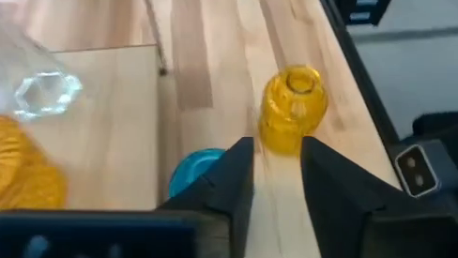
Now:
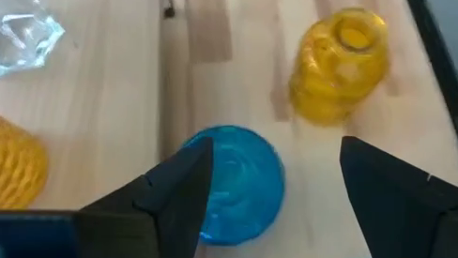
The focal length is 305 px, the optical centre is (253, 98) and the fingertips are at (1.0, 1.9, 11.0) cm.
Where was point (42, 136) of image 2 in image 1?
[62, 168]
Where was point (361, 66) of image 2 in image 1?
[306, 104]
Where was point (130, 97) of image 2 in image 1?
[135, 136]
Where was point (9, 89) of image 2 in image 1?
[35, 130]
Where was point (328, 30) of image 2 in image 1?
[282, 80]
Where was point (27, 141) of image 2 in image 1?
[51, 169]
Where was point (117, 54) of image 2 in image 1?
[124, 104]
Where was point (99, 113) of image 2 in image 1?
[109, 149]
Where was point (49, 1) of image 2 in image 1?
[68, 63]
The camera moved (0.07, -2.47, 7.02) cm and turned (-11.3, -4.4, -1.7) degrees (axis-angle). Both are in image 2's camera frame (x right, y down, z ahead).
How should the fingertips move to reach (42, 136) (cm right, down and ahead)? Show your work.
Same point in image 1: (62, 168)
Lens distortion: small
With the camera's turn undone = (62, 168) rotated by (11.3, 4.4, 1.7) degrees = (96, 100)
Shift in x = 96 - 42 = 54 px
Pixels from centre = 96 - 253 = -157 px
Depth = (focal length · move right - pixels from centre · move ahead) / shift = (305 · 0.07 - (-157) · 7.02) / 54 = (21.35 - (-1102.14)) / 54 = 1123.49 / 54 = 20.8 cm
Right of the camera ≈ -14.6 cm
Down from the camera ≈ 2.6 cm
Offset = (right, down, depth) - fingertips = (-14.6, 2.6, 20.8) - (1.0, 1.9, 11.0) = (-15.6, 0.7, 9.8) cm
Between the fingers? no
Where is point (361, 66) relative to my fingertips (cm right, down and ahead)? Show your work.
Same point in image 1: (306, 104)
Lens distortion: small
With the camera's turn undone = (306, 104) rotated by (11.3, 4.4, 1.7) degrees = (332, 45)
Shift in x = 332 - 361 = -29 px
Pixels from centre = 332 - 253 = 79 px
Depth = (focal length · move right - pixels from centre · move ahead) / shift = (305 · 0.07 - 79 · 7.02) / (-29) = (21.35 - 554.58) / (-29) = -533.23 / (-29) = 18.4 cm
Right of the camera = (x - centre x) · depth / focal length = (361 - 253) · 18.4 / 305 = 6.5 cm
Down from the camera = (y - centre y) · depth / focal length = (66 - 98) · 18.4 / 305 = -1.9 cm
Offset = (right, down, depth) - fingertips = (6.5, -1.9, 18.4) - (1.0, 1.9, 11.0) = (5.5, -3.8, 7.4) cm
Between the fingers? no
